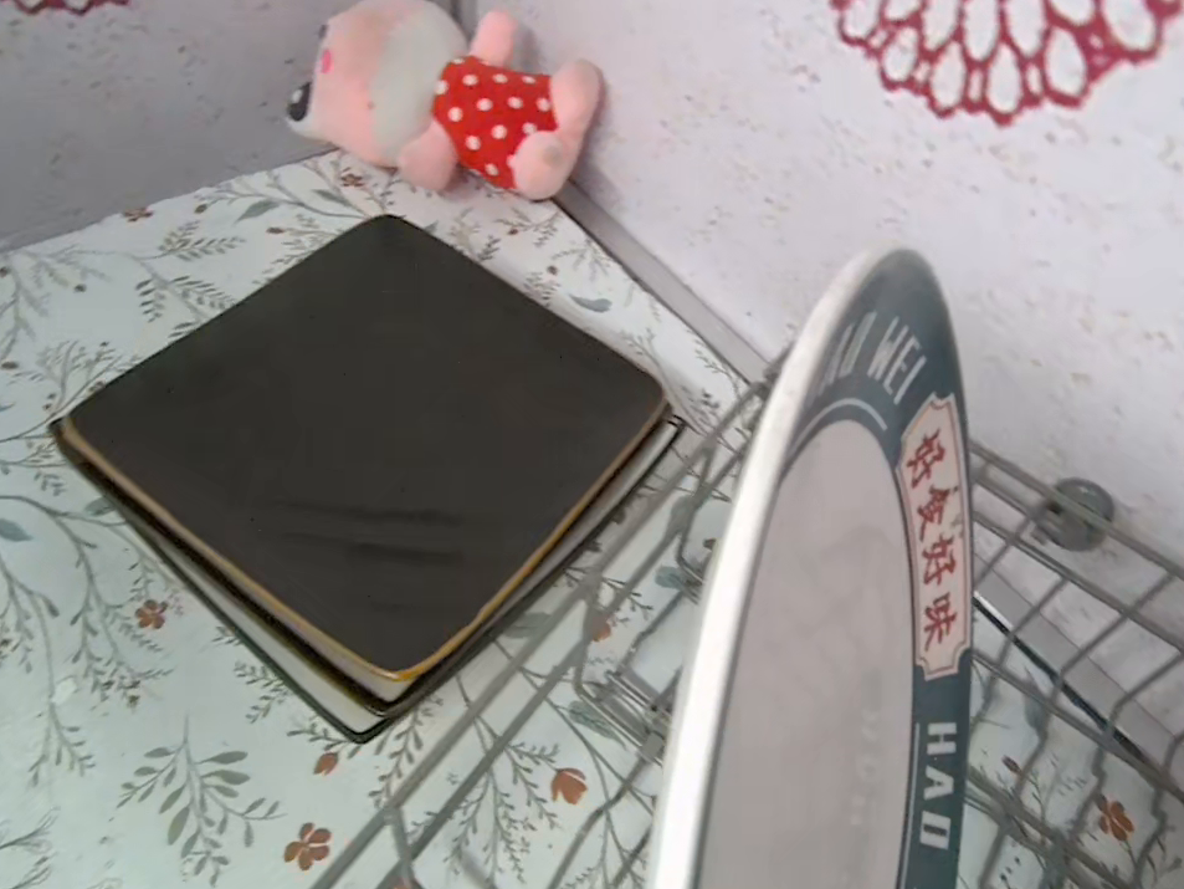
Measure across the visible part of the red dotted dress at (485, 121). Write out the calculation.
Physical size ≈ 6.7 cm
Edge pixels: (434, 108), (532, 134)
Size in the image = √((532 − 434)² + (134 − 108)²) = 101 px
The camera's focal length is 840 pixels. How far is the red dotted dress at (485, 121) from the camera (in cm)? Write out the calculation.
Distance from the camera = focal length × physical size ÷ size in the image = 840 × 6.7 ÷ 101 = 55.7 cm
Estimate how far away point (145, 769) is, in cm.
34.0
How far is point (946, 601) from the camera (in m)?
0.21
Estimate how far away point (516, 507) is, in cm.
37.3
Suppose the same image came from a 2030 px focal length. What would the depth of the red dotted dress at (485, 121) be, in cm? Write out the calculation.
Distance from the camera = focal length × physical size ÷ size in the image = 2030 × 6.7 ÷ 101 = 134.7 cm
